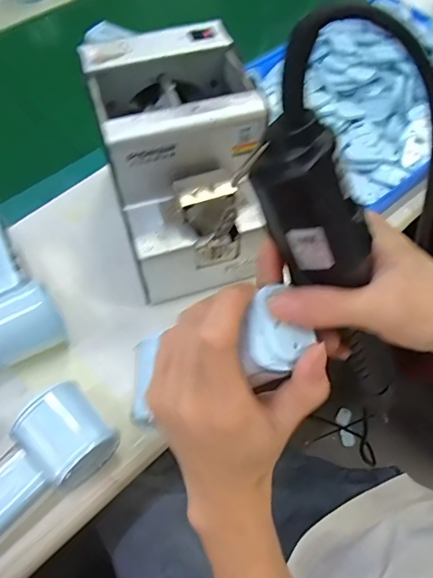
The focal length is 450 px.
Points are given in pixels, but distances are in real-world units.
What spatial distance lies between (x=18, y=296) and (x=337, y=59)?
436 mm

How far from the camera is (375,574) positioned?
36.8cm

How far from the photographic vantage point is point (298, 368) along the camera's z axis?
0.220m

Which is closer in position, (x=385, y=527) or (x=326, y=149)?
(x=326, y=149)

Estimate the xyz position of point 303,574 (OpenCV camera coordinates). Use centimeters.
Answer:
(7.8, 25.6, 40.1)

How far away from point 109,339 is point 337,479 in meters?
0.266

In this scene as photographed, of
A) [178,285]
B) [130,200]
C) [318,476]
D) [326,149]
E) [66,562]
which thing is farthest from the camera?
[66,562]

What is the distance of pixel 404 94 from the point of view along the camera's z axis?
50.3cm

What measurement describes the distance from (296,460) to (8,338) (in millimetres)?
307

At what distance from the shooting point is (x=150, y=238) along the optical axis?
1.147 feet

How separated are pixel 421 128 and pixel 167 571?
509 mm

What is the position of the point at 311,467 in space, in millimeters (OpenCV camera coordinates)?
(98, 184, 462)

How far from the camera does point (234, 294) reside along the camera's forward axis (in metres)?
0.217

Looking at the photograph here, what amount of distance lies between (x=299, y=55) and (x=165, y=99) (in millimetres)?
230

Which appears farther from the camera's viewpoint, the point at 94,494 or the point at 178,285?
the point at 178,285

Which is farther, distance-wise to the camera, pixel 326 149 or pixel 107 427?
pixel 107 427

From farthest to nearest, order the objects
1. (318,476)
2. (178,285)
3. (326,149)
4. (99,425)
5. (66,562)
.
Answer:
1. (66,562)
2. (318,476)
3. (178,285)
4. (99,425)
5. (326,149)

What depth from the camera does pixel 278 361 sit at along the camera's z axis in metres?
0.218

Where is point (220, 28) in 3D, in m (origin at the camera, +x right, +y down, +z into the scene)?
(0.003, -0.217, 0.372)

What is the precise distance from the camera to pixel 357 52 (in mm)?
527

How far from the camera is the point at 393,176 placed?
0.475 meters

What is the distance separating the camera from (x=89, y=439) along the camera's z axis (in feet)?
1.044

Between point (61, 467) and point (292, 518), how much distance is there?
23.0cm
